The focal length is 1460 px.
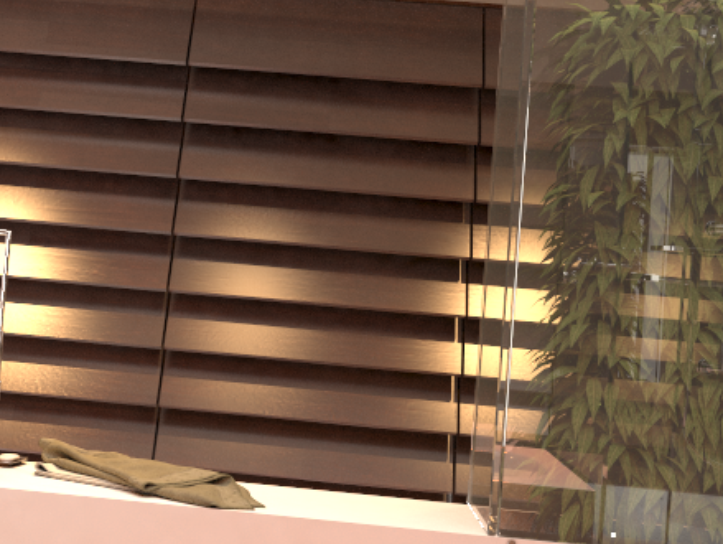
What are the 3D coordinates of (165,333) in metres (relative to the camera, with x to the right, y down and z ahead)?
(-0.66, 0.21, 4.94)

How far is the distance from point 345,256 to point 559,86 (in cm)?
211

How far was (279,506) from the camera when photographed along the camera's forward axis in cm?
297

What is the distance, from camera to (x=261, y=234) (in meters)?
4.83

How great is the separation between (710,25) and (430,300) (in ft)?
6.89

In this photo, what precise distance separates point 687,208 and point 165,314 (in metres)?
2.37

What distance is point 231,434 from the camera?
4886mm

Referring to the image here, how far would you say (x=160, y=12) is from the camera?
193 inches

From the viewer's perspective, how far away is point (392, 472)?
4.87 m

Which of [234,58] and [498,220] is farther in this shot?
[234,58]

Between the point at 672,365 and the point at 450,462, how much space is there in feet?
6.80

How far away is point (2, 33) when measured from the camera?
4.81 meters

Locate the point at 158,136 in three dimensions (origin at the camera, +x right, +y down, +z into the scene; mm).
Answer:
(-682, -457, 4876)

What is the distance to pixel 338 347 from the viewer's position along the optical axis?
15.9 ft

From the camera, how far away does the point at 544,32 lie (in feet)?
9.46

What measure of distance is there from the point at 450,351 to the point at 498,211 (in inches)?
73.1

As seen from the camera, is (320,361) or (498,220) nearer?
(498,220)

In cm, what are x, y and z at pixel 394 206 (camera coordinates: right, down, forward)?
(11, -22, 492)

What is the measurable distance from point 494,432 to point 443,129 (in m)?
2.11

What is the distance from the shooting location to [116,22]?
4.86 metres
